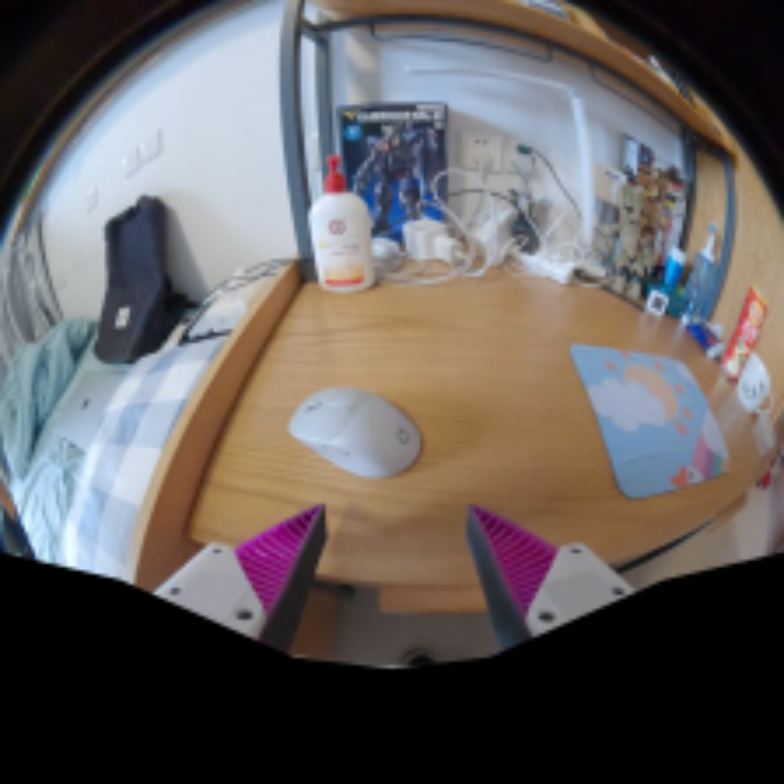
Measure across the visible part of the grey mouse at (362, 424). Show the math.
Actual span ≈ 6.1 cm
Edges: (337, 462), (380, 398)
Apparent span = √((380 − 337)² + (462 − 398)²) = 77 px
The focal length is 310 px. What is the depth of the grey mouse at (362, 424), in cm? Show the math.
Depth = focal length × actual span / apparent span = 310 × 6.1 / 77 = 24.6 cm
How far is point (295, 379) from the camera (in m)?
0.32
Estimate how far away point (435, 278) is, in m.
0.46
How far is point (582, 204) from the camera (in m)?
0.44
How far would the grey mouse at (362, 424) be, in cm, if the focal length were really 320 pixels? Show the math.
Depth = focal length × actual span / apparent span = 320 × 6.1 / 77 = 25.4 cm
